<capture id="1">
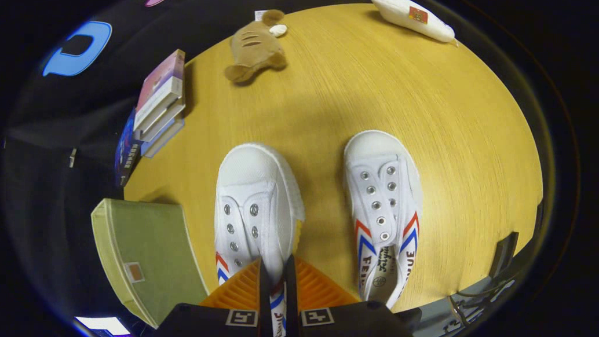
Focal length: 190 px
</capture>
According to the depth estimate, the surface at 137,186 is 16.5 in from the camera.
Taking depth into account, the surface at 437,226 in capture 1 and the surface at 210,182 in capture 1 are 14.3 in apart.
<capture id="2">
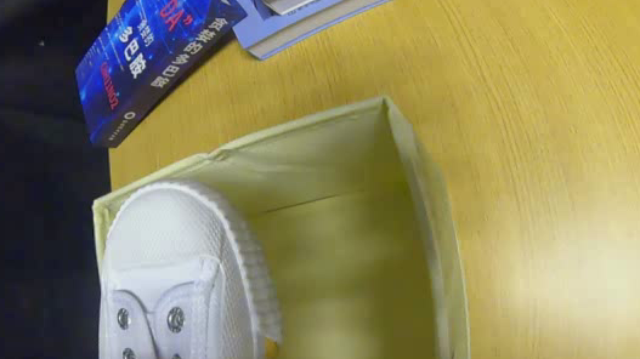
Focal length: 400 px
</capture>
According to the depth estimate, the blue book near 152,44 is 15.6 in from the camera.
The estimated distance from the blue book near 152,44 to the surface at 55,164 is 21.2 in.
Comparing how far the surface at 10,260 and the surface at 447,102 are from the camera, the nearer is the surface at 447,102.
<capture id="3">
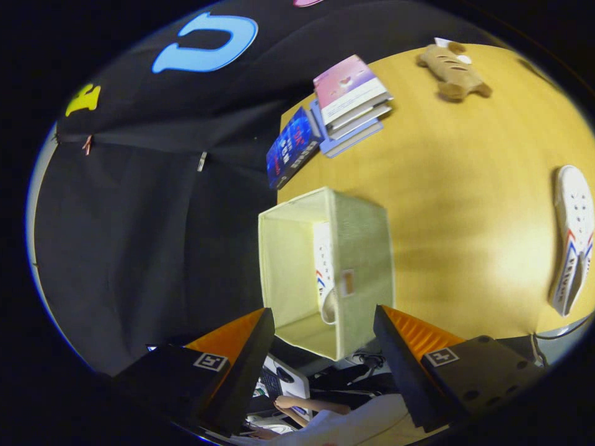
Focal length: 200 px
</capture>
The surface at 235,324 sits 4.5 in from the camera.
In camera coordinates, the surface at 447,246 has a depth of 10.2 in.
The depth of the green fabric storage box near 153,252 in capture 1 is 8.5 in.
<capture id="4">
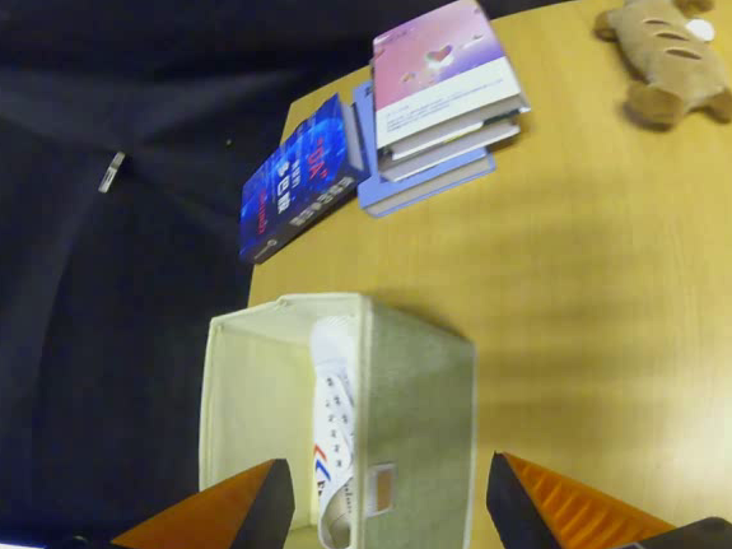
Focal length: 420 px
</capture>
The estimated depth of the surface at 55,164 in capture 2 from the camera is 29.2 in.
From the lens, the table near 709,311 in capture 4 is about 9.6 in away.
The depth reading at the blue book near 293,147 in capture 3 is 20.7 in.
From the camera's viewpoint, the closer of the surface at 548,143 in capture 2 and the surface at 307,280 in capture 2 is the surface at 548,143 in capture 2.
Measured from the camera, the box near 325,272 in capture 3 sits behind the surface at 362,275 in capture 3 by 6.8 in.
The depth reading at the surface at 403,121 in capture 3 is 13.1 in.
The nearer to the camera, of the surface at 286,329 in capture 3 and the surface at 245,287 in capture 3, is the surface at 286,329 in capture 3.
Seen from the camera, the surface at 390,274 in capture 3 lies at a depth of 12.8 in.
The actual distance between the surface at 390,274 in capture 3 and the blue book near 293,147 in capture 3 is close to 17.3 in.
